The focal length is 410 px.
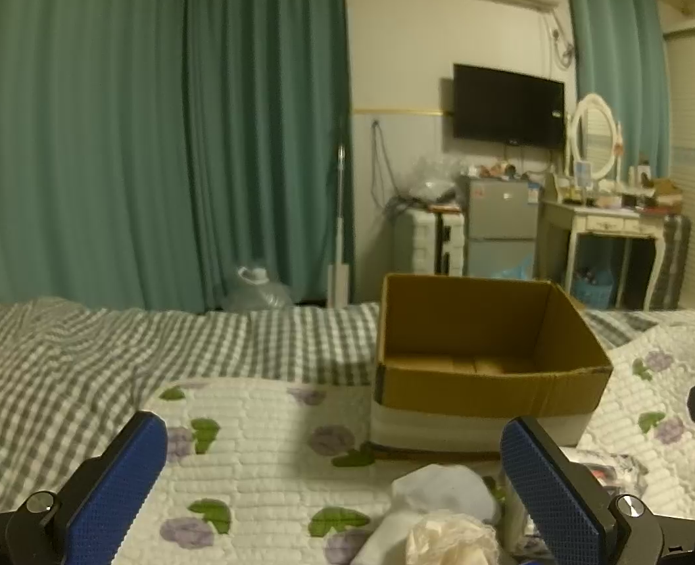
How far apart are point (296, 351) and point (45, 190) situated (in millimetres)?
941

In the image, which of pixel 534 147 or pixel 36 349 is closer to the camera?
pixel 36 349

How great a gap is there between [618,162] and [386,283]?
8.091 ft

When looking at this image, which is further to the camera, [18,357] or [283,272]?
[283,272]

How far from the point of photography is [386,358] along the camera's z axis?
1.620 feet

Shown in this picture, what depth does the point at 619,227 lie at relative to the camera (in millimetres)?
1860

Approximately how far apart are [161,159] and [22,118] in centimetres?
96.4

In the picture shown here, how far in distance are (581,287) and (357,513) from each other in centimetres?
209.6

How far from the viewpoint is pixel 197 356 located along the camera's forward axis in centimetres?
50.0

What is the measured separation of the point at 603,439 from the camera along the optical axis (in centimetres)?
35.8

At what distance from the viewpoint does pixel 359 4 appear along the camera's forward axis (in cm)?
190.2

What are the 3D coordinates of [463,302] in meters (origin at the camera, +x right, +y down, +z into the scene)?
(0.138, 0.023, 0.473)

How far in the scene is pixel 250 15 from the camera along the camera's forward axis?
1.905 m

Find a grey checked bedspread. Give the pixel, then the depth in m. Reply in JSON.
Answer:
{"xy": [38, 361], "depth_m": 0.374}

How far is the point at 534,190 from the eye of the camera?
73.35 inches

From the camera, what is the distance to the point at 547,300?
1.518 ft

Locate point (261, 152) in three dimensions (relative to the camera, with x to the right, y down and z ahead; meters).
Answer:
(-0.467, -0.720, 2.125)

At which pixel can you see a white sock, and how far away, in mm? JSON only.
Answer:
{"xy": [419, 512], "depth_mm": 253}

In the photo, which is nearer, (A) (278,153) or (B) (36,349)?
(B) (36,349)
